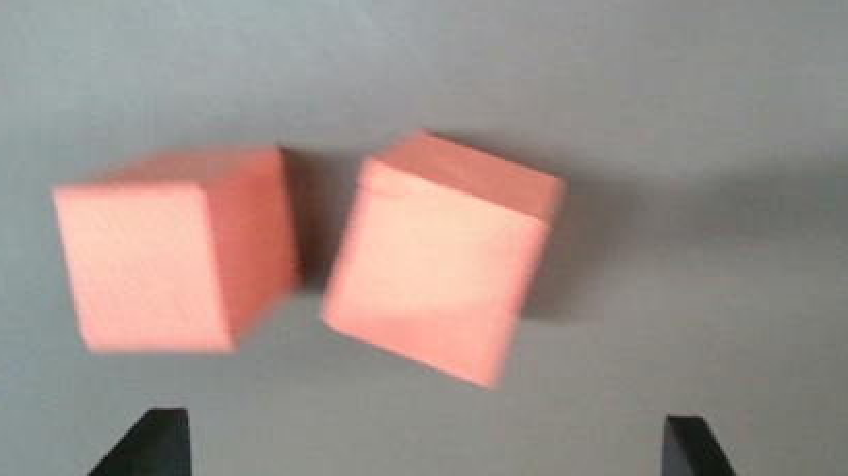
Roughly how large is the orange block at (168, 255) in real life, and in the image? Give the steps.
Physical size ~ 8.3 cm
Edges: (70, 269), (295, 238)
Size in the image = sqrt((295 - 70)**2 + (269 - 238)**2) = 227 px
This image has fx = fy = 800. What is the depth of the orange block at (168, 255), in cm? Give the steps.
Distance = focal length * physical size / size in the image = 800 * 8.3 / 227 = 29.3 cm
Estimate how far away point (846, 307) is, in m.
0.30
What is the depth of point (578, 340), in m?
0.32
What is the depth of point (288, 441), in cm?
35.6
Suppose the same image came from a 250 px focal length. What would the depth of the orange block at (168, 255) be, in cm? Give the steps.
Distance = focal length * physical size / size in the image = 250 * 8.3 / 227 = 9.1 cm
